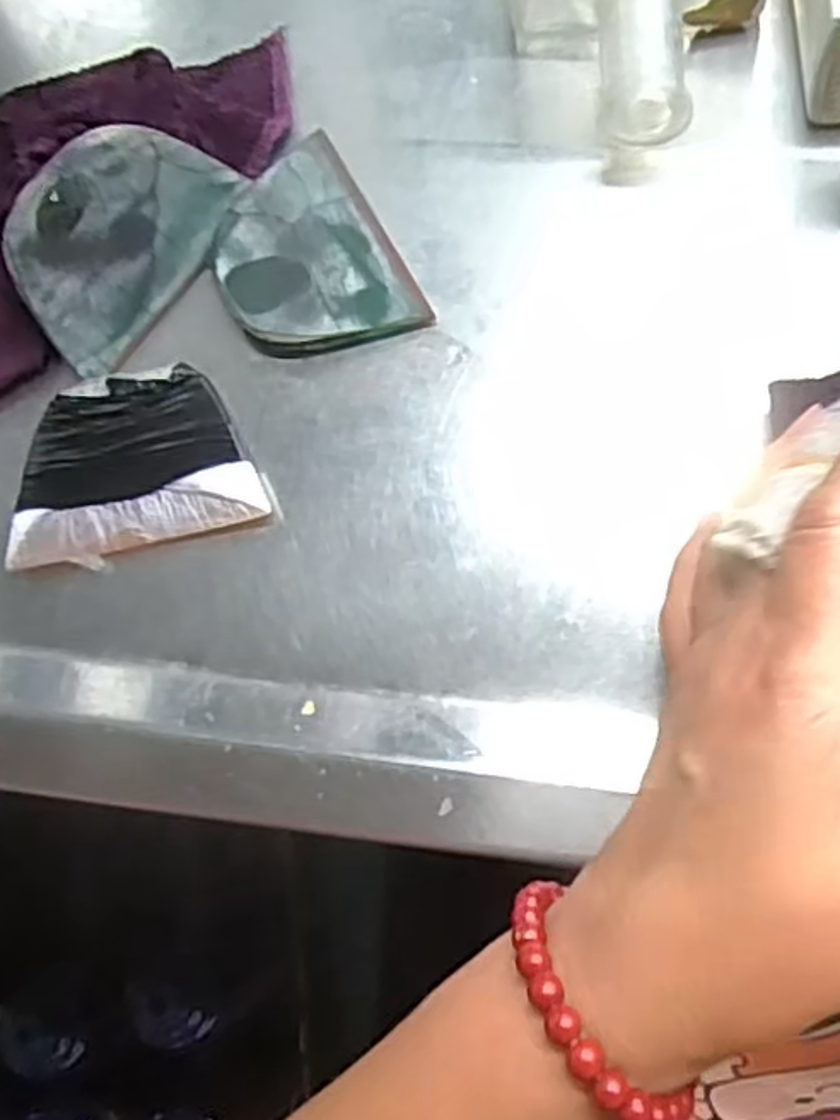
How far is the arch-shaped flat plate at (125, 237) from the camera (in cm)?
33.3
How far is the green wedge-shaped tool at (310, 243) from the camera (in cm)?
33.7
